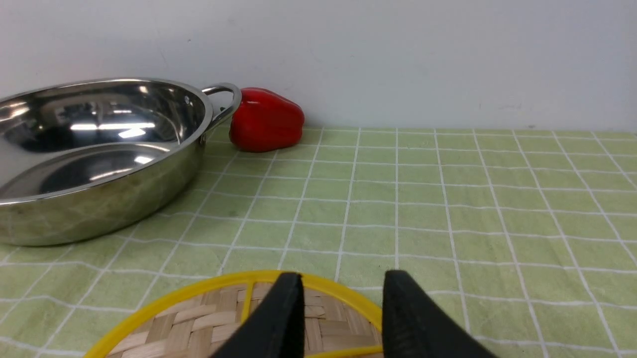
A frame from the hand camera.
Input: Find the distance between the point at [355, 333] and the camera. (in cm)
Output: Approximately 29.1 cm.
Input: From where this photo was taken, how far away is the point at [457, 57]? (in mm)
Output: Approximately 522 mm.
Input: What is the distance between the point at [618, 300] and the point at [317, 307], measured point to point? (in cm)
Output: Approximately 20.7 cm.
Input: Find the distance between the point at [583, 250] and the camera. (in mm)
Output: Approximately 358 mm.
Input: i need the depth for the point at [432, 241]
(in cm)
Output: Approximately 38.2 cm.
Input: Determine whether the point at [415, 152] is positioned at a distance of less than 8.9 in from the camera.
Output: No.
